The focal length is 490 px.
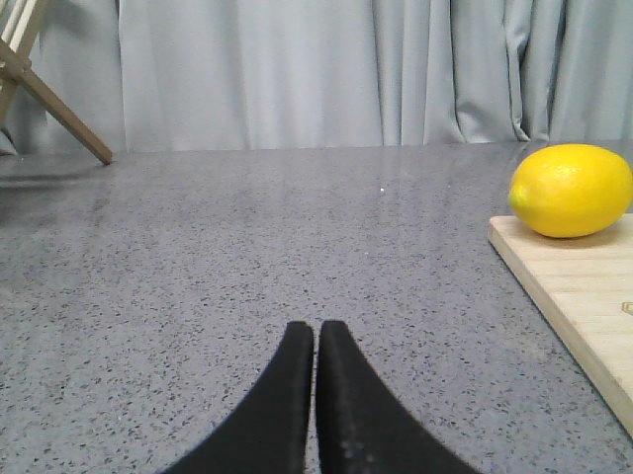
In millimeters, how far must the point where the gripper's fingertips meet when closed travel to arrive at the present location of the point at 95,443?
155

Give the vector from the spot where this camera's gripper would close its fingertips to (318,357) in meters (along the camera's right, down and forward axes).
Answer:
(0.001, -0.005, -0.020)

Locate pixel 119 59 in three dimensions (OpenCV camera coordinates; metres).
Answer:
(-0.272, -0.217, 0.675)

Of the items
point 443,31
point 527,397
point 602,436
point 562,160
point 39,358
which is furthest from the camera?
point 443,31

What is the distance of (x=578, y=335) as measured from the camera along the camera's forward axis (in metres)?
0.248

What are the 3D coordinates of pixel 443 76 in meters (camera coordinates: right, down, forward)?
(0.173, -0.193, 0.670)

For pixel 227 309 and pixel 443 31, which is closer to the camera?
pixel 227 309

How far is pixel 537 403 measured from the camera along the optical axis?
0.228 meters

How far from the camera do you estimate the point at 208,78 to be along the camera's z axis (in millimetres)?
688

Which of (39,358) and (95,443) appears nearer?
(95,443)

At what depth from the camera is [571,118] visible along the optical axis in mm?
689

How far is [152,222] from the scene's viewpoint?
1.522 ft

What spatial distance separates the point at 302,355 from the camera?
0.307 ft

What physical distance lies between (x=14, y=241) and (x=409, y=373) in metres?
0.369

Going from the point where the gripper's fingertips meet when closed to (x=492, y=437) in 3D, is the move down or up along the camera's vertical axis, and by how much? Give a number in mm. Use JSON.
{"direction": "down", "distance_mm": 61}

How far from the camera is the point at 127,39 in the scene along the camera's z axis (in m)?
0.661

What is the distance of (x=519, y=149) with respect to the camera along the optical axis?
2.171 feet

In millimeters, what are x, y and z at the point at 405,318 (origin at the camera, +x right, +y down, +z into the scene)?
(53, 62, 296)

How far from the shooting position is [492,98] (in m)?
0.678

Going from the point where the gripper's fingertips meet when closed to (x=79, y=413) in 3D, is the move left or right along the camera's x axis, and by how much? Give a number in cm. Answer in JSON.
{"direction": "left", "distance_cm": 11.3}

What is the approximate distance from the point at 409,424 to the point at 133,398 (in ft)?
0.679

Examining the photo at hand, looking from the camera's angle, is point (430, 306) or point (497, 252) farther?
point (497, 252)

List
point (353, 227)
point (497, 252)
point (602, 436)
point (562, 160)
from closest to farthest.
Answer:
point (602, 436), point (562, 160), point (497, 252), point (353, 227)

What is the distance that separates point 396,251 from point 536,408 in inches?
6.87

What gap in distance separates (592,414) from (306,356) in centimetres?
18.9

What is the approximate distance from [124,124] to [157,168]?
0.122 metres

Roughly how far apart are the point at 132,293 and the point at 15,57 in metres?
0.296
